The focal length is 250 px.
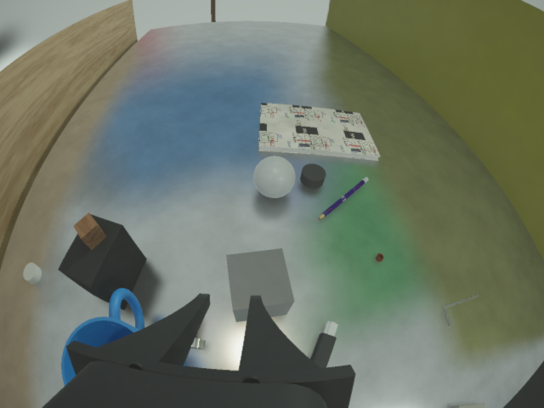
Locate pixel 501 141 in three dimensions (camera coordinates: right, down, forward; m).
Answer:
(0.556, -0.152, 0.412)

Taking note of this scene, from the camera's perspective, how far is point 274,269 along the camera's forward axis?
0.226 m

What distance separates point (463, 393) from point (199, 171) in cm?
49.4

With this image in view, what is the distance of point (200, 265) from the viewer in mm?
279

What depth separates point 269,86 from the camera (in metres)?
0.573

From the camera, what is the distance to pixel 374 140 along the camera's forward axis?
465 mm

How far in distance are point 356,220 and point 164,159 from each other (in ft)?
1.039

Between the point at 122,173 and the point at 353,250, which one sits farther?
the point at 122,173

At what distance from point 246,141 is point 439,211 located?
0.361 m

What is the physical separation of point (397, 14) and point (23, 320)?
125.8cm

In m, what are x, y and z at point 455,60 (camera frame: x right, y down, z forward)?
(0.519, -0.406, 0.490)

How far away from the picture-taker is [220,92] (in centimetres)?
53.8

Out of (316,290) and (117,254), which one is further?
(316,290)

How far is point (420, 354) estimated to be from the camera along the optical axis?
222 millimetres

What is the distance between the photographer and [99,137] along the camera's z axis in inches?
16.41

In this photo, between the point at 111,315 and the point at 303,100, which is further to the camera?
the point at 303,100

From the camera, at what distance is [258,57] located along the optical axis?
2.340 ft
